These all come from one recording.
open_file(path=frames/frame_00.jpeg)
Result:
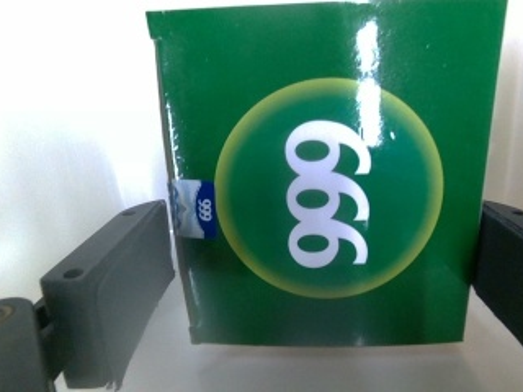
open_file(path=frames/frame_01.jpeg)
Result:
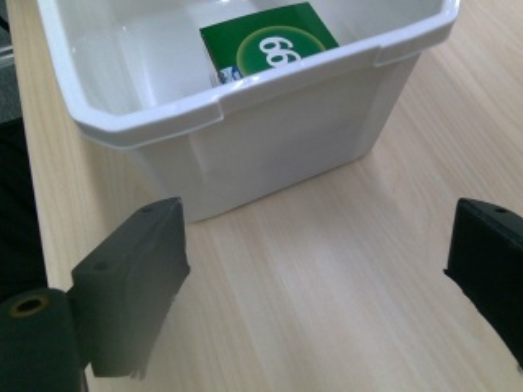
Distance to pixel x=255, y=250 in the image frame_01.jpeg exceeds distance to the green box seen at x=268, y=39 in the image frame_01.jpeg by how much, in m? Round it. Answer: roughly 0.03 m
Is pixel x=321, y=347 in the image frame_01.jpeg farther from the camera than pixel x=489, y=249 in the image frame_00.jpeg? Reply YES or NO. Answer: YES
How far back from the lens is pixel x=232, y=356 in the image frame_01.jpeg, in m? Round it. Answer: roughly 0.22 m
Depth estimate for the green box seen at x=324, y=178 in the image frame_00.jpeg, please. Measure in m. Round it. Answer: roughly 0.07 m
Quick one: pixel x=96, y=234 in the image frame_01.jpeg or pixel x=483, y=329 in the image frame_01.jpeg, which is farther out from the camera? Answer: pixel x=96, y=234 in the image frame_01.jpeg
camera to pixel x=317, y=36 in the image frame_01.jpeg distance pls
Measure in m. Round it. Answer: roughly 0.22 m
